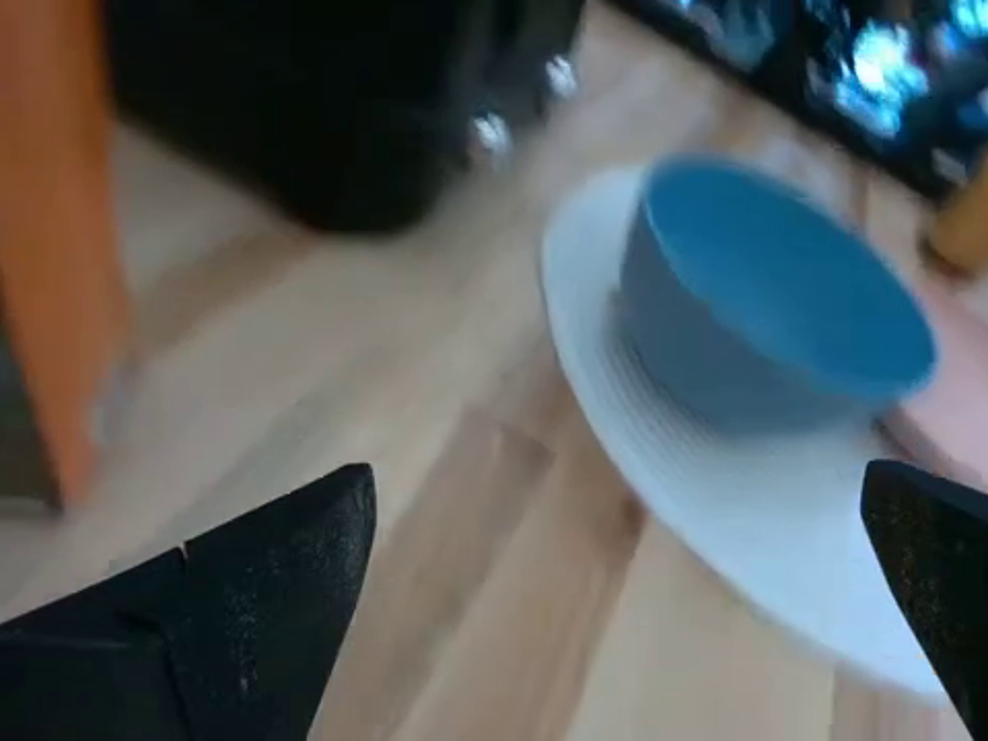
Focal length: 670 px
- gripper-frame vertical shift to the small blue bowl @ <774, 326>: 4 cm down.
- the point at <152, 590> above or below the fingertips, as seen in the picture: Below.
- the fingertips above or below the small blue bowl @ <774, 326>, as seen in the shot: Below.
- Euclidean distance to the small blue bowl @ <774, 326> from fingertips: 26 cm.
